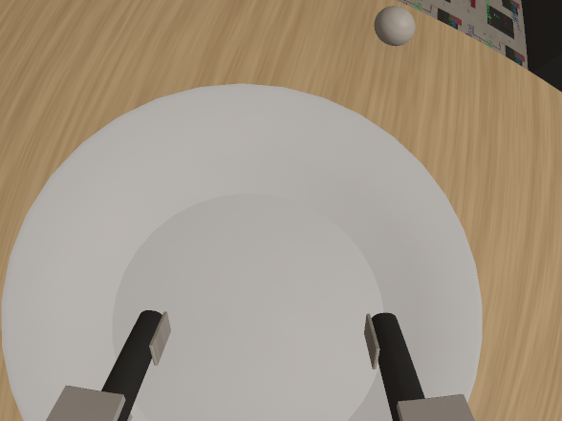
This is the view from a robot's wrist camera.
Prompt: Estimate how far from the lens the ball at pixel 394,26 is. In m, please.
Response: 0.210

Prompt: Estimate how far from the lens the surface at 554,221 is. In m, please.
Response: 0.236

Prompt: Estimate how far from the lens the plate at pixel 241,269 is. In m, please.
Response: 0.185

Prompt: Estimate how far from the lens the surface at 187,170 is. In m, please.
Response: 0.183

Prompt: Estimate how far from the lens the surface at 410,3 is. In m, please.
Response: 1.172

